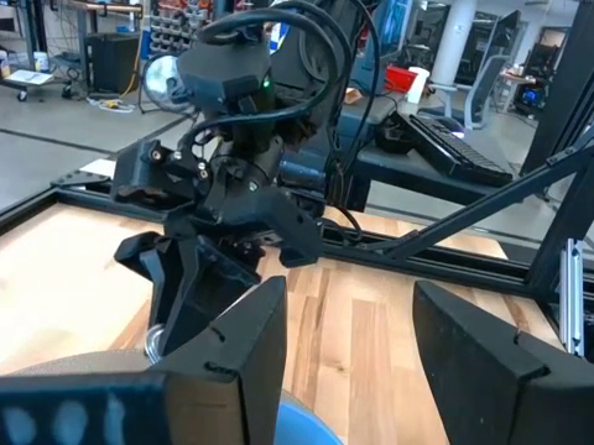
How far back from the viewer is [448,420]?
0.271 ft

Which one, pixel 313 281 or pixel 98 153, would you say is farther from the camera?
pixel 98 153

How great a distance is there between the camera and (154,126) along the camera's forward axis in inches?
148.06

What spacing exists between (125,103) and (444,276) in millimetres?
4237

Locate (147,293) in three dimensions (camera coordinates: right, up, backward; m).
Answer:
(-0.169, -0.081, -0.463)

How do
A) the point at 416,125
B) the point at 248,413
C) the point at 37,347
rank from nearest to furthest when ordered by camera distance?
the point at 248,413 < the point at 37,347 < the point at 416,125

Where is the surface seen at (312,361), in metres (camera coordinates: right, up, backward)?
(0.016, -0.142, -0.408)

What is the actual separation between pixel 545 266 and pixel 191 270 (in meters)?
0.508

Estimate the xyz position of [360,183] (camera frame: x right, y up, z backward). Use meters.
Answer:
(0.148, 0.090, -0.918)

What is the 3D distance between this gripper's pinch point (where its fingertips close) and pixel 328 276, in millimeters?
445

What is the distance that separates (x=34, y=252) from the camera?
50.0 cm

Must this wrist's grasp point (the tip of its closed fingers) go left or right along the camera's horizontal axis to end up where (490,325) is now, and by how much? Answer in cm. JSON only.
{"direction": "right", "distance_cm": 2.1}

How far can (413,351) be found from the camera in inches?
17.39

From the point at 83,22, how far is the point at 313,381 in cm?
473.3

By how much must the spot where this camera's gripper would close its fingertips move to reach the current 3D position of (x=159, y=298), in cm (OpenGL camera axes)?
(-11.3, -3.3, -17.8)

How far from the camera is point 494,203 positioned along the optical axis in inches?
20.48

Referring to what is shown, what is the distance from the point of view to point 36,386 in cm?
3.7

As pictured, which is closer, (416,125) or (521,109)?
(416,125)

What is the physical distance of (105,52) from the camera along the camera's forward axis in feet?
13.329

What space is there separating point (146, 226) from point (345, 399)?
37.7 cm

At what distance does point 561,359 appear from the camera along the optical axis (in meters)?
0.062

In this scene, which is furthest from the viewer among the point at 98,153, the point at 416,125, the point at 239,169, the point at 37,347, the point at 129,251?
the point at 98,153

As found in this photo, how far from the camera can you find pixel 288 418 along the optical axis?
0.270 metres

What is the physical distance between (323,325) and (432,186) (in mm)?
482

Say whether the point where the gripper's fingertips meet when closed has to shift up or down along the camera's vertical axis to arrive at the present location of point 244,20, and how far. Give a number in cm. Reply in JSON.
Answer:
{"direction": "up", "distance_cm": 16.0}

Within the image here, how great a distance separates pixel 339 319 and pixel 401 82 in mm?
915

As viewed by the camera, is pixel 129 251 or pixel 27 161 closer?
pixel 129 251
